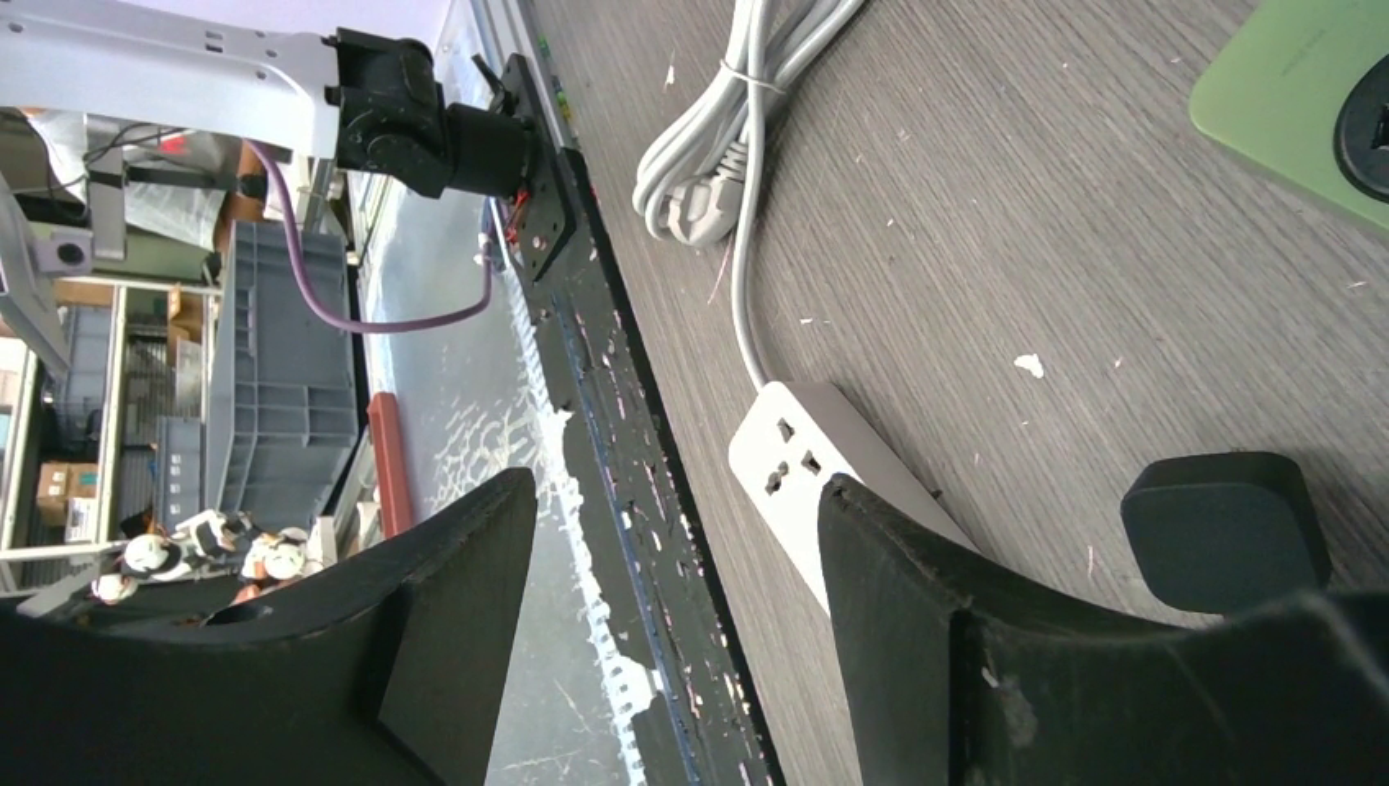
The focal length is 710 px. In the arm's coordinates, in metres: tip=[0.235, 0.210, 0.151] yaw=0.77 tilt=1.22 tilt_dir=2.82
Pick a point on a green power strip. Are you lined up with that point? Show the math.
Green power strip: at (1270, 94)
Going straight down, the gripper lands at: (1010, 484)
Error right in the picture ≈ 0.085 m
Error up in the picture ≈ 0.089 m
Picture right, in the arm's axes = (cos(yaw), sin(yaw)) = (cos(0.77), sin(0.77)) = (0.718, 0.696)
Picture up, in the arm's axes = (-sin(yaw), cos(yaw)) = (-0.696, 0.718)
Move = error right · picture right + error up · picture up = 0.085 · (0.718, 0.696) + 0.089 · (-0.696, 0.718) = (-0.001, 0.123) m
Goal = tip + move = (0.235, 0.210) + (-0.001, 0.123) = (0.234, 0.333) m
Distance to move = √((-0.001)² + 0.123²) = 0.123 m
Lined up (within 0.02 m)? 0.123 ≥ 0.02, so no
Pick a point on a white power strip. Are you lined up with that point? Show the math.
White power strip: at (808, 441)
Going straight down, the gripper lands at: (1010, 484)
Error right in the picture ≈ -0.064 m
Error up in the picture ≈ 0.017 m
Picture right, in the arm's axes = (cos(yaw), sin(yaw)) = (cos(0.77), sin(0.77)) = (0.718, 0.696)
Picture up, in the arm's axes = (-sin(yaw), cos(yaw)) = (-0.696, 0.718)
Move = error right · picture right + error up · picture up = -0.064 · (0.718, 0.696) + 0.017 · (-0.696, 0.718) = (-0.058, -0.032) m
Goal = tip + move = (0.235, 0.210) + (-0.058, -0.032) = (0.177, 0.178) m
Distance to move = √((-0.058)² + (-0.032)²) = 0.066 m
Lined up (within 0.02 m)? 0.066 ≥ 0.02, so no
